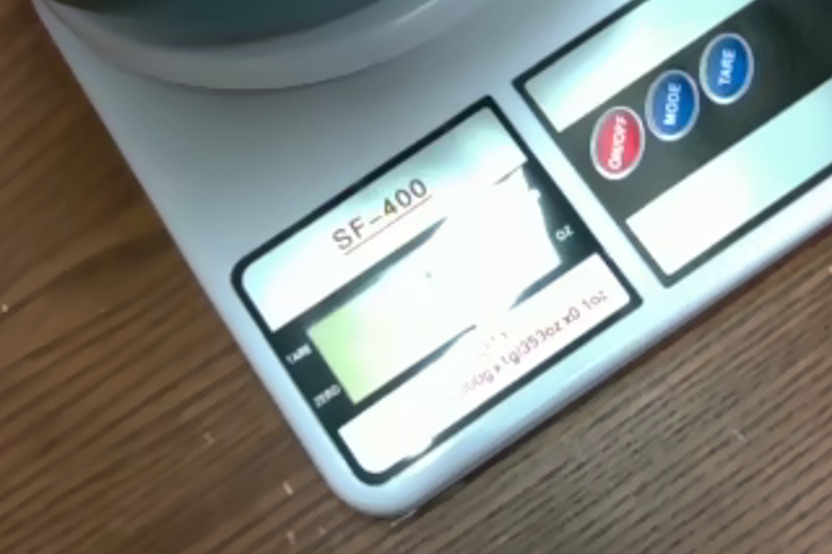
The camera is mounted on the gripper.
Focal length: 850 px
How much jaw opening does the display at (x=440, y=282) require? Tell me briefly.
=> The estimated width of the display at (x=440, y=282) is 67mm.
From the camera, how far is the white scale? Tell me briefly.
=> In this image, the depth of the white scale is roughly 177mm.
